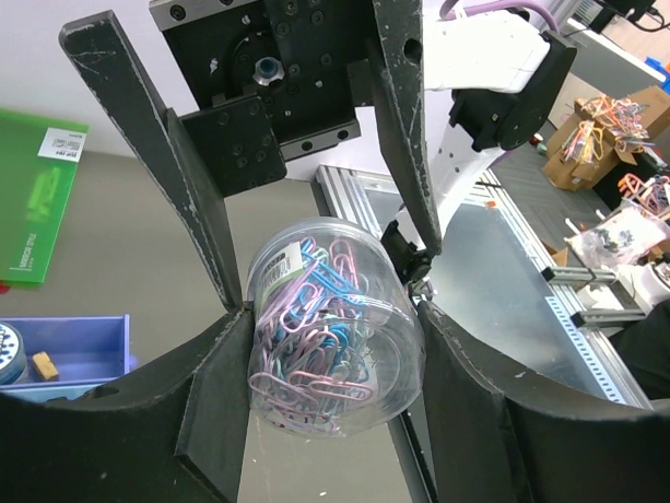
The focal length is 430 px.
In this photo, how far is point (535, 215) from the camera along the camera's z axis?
2932mm

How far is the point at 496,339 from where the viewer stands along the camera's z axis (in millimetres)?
792

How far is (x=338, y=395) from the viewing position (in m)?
0.123

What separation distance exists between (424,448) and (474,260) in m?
0.462

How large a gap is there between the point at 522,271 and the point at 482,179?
1.082 ft

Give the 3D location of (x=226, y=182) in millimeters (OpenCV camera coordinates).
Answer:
(-55, -35, 219)

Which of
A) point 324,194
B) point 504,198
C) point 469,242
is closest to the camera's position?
point 324,194

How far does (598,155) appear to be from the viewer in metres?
3.354

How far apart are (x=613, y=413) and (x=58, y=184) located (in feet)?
2.360

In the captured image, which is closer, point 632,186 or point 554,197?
point 632,186

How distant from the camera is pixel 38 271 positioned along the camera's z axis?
51.4 cm

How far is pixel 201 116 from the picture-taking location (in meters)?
0.192

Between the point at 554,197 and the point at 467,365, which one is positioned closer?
the point at 467,365

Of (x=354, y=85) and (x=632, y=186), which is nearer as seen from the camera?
(x=354, y=85)

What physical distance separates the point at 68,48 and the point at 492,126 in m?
0.413

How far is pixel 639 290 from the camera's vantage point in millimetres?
1047

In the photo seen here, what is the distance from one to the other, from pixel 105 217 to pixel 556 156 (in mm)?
3674

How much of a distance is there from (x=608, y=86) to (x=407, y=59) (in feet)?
3.779

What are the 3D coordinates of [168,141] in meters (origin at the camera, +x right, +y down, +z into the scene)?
(-0.065, -0.043, 0.166)

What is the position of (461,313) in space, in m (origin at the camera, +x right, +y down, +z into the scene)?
(0.238, 0.116, 0.800)

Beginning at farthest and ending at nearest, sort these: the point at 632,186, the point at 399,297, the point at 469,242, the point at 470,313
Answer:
the point at 632,186 → the point at 469,242 → the point at 470,313 → the point at 399,297

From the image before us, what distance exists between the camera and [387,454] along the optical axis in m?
0.565

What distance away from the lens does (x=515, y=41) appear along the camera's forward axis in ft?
1.224
